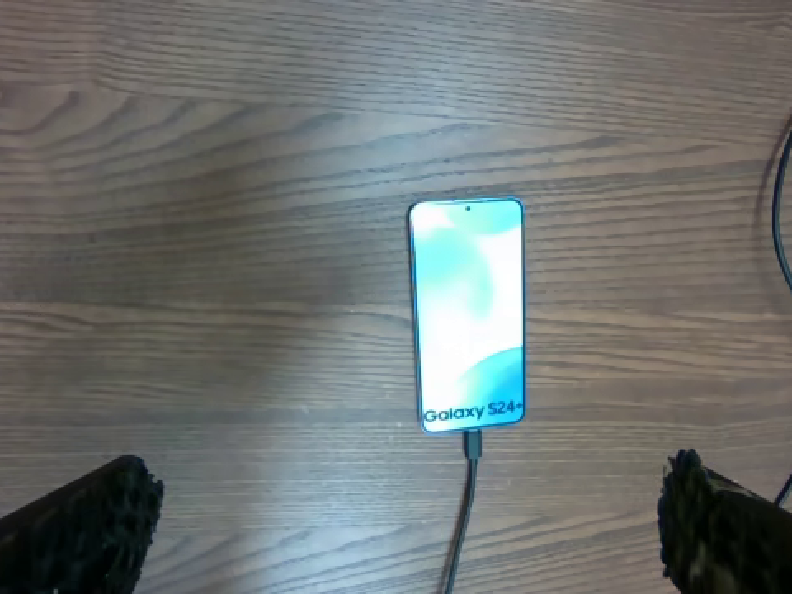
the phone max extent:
15.5 centimetres
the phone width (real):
7.4 centimetres
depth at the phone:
34.5 centimetres
